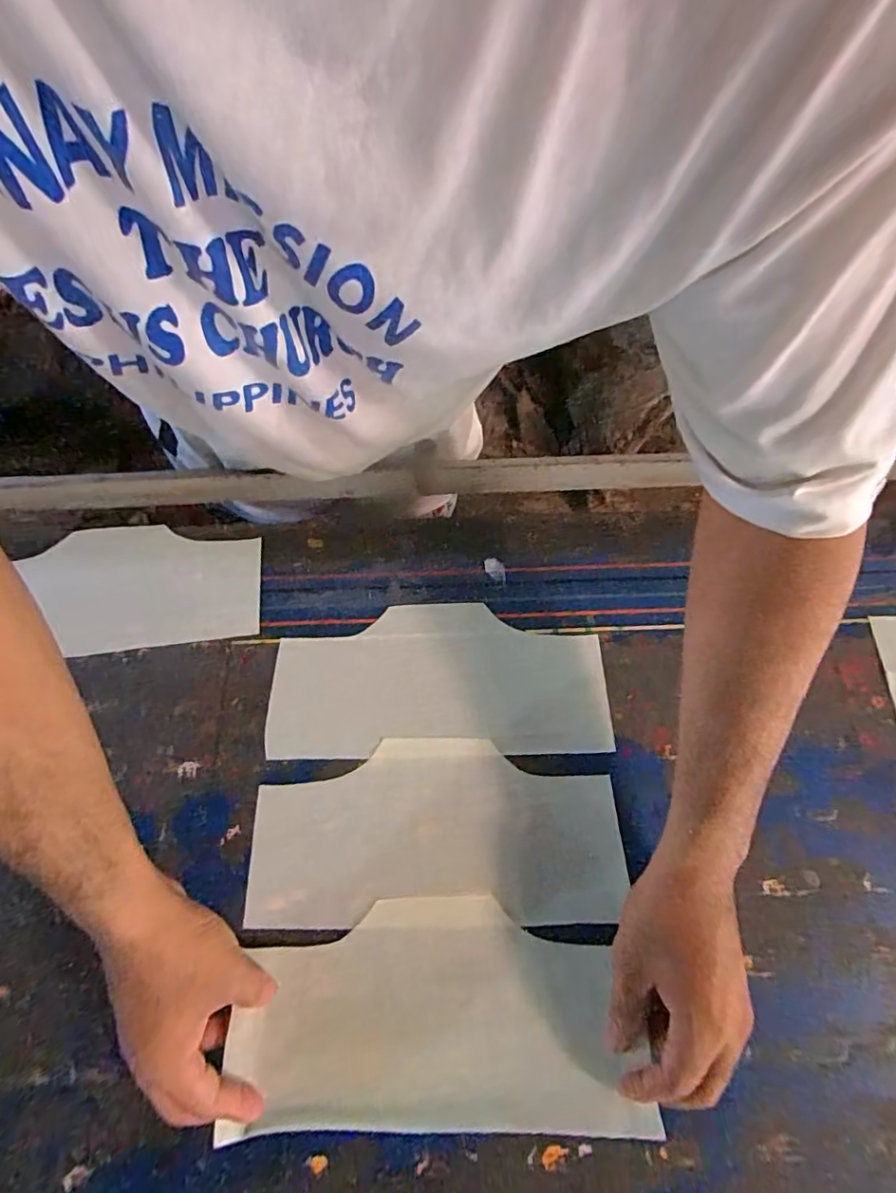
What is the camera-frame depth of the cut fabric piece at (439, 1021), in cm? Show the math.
Opposite edges: (223, 1061), (644, 1055)
Real size parallel to the image plane ~ 29.0 cm
Size in pixels = sqrt((644 - 223)**2 + (1061 - 1055)**2) = 421 px
Focal length ~ 550 px
Distance from the camera = focal length * real size / size in pixels = 550 * 29.0 / 421 = 37.9 cm
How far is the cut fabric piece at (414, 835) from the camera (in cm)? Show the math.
Opposite edges: (253, 840), (620, 833)
Real size parallel to the image plane ~ 29.2 cm
Size in pixels = sqrt((620 - 253)**2 + (840 - 833)**2) = 367 px
Distance from the camera = focal length * real size / size in pixels = 550 * 29.2 / 367 = 43.8 cm
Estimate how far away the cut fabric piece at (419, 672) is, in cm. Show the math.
Opposite edges: (271, 685), (605, 676)
Real size parallel to the image plane ~ 29.2 cm
Size in pixels = sqrt((605 - 271)**2 + (685 - 676)**2) = 334 px
Distance from the camera = focal length * real size / size in pixels = 550 * 29.2 / 334 = 48.1 cm
